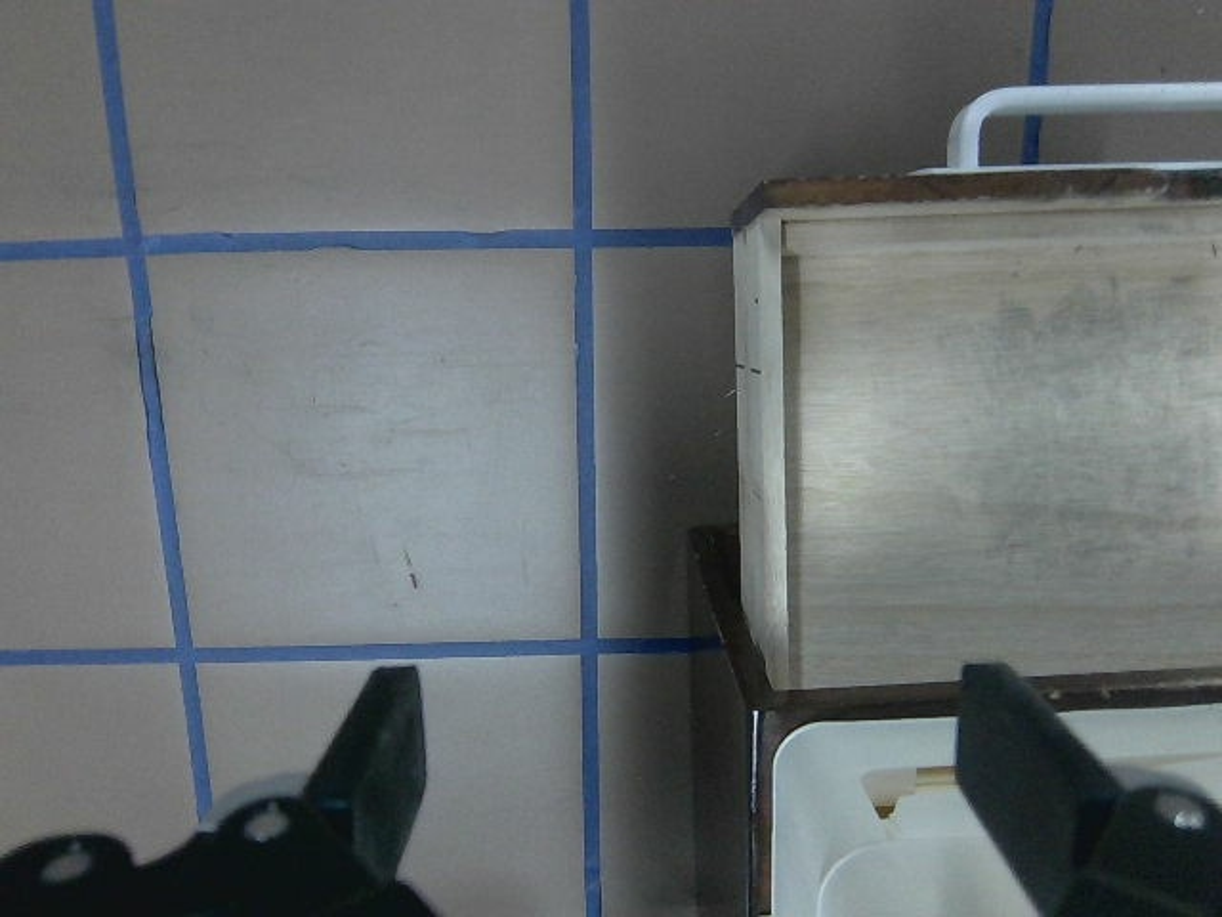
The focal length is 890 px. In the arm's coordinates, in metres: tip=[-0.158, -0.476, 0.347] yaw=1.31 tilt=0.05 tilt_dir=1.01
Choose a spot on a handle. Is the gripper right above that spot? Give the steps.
Handle: at (1121, 96)
Where the gripper would land: (634, 392)
Error right in the image ≈ 0.211 m
Error up in the image ≈ 0.137 m
Image right, in the arm's axes = (cos(yaw), sin(yaw)) = (cos(1.31), sin(1.31)) = (0.258, 0.966)
Image up, in the arm's axes = (-sin(yaw), cos(yaw)) = (-0.966, 0.258)
Move = error right × image right + error up × image up = 0.211 × (0.258, 0.966) + 0.137 × (-0.966, 0.258) = (-0.078, 0.239) m
New position = tip + move = (-0.158, -0.476) + (-0.078, 0.239) = (-0.236, -0.237) m
Length of the move = √((-0.078)² + 0.239²) = 0.251 m
Lined up (within 0.02 m)? 0.251 ≥ 0.02, so no
